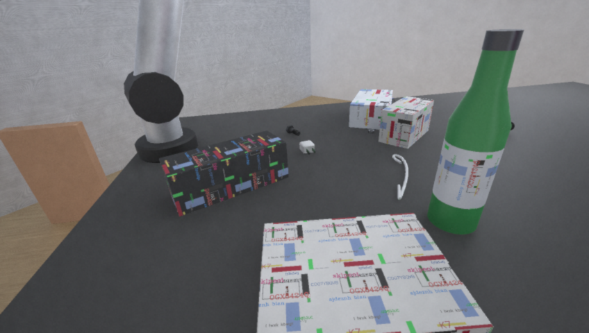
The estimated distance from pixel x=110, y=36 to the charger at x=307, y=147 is 2.56 m.
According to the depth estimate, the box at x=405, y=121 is 0.55 m from the camera.
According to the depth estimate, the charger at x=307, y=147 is 0.57 m from the camera.
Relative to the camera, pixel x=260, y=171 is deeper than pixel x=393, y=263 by 0.17 m.
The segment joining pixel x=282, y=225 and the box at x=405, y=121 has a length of 0.36 m.
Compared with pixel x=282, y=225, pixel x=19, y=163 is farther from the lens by 1.37 m.
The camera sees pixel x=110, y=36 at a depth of 2.30 m.
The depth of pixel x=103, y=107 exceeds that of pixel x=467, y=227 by 2.05 m.
